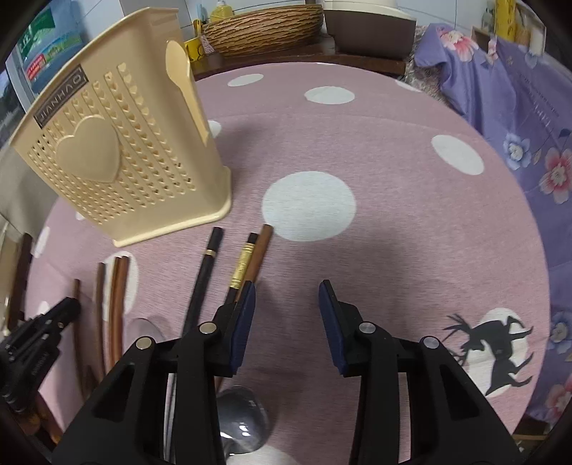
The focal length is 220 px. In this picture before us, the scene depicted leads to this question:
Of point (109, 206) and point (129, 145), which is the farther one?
point (109, 206)

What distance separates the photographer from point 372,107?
233 mm

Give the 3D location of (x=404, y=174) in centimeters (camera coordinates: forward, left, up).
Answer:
(16.8, -10.3, 5.0)

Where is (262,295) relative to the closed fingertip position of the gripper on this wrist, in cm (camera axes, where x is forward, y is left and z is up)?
(0.2, 1.6, -0.4)

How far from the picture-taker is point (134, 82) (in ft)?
0.22

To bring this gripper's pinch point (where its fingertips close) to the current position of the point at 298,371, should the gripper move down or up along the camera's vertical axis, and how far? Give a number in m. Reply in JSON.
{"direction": "down", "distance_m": 0.041}

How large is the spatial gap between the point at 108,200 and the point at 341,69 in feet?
1.37

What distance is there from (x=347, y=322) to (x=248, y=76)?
1.482 feet

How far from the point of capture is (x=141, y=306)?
0.441 ft

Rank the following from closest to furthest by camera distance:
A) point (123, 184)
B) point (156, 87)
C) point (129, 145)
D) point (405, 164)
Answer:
1. point (156, 87)
2. point (129, 145)
3. point (123, 184)
4. point (405, 164)

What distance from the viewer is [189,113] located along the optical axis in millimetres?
104

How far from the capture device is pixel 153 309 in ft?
0.43

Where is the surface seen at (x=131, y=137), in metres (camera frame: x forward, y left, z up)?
(0.091, 0.085, 0.051)

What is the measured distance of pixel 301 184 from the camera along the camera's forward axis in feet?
0.57

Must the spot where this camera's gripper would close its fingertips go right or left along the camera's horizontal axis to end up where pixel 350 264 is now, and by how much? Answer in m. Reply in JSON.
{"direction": "right", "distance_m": 0.039}

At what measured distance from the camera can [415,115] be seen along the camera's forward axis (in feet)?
0.72

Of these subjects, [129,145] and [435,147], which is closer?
[129,145]

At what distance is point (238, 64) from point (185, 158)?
1.669 feet

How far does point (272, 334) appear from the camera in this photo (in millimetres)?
118

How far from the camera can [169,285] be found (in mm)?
142

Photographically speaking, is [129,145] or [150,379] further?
[129,145]

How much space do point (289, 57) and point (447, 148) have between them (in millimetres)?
441

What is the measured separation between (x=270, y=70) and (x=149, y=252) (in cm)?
40.0

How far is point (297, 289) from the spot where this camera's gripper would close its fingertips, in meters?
0.006

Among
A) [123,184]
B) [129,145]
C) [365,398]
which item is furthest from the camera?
[123,184]

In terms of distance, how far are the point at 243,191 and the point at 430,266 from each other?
154 millimetres

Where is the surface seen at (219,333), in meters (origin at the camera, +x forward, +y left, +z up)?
(0.072, 0.024, -0.038)
